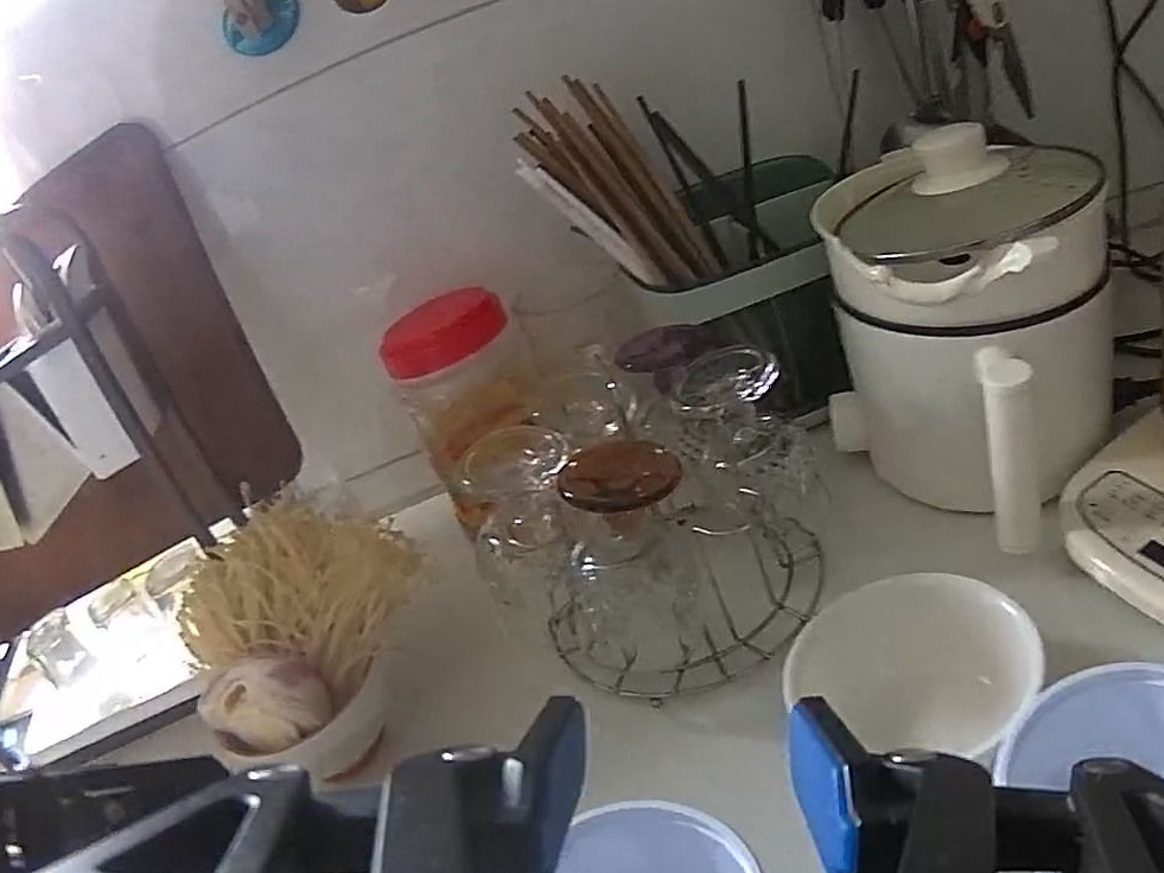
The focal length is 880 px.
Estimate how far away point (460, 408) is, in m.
0.58
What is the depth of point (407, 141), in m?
0.56
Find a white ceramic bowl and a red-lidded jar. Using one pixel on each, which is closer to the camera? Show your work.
White ceramic bowl: pixel (921, 660), depth ≈ 43.1 cm
Red-lidded jar: pixel (460, 364), depth ≈ 56.5 cm
Comparison: 43.1 < 56.5
Closer: white ceramic bowl
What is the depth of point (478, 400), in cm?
58.4
